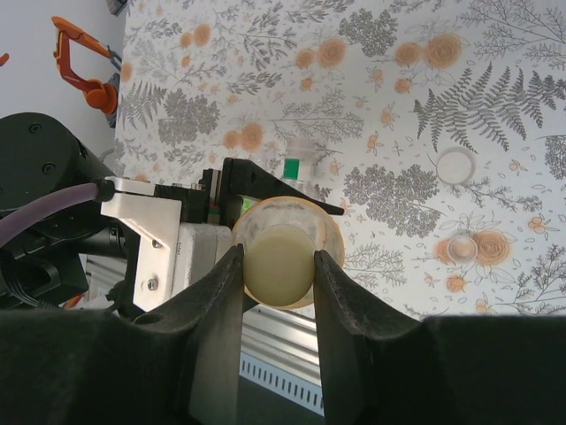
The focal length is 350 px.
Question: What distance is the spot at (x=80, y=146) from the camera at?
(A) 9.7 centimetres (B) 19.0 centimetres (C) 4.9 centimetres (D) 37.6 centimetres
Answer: B

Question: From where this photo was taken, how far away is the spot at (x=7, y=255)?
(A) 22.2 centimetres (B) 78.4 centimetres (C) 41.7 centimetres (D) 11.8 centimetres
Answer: A

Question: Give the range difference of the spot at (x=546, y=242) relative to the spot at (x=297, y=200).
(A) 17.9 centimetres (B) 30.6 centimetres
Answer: A

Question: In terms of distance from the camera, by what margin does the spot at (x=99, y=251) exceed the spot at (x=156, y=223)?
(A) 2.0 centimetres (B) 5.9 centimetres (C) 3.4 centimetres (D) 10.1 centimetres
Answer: D

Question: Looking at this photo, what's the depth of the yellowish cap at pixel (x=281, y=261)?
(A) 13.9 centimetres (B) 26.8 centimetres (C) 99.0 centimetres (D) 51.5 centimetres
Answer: A

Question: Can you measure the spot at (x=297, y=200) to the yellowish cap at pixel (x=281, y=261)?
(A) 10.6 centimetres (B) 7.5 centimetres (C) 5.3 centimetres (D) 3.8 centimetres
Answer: C

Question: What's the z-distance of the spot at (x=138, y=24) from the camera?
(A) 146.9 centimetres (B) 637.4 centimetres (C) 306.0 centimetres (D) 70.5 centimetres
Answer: D

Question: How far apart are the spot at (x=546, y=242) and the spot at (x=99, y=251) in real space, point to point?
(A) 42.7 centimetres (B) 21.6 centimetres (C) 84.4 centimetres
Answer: A

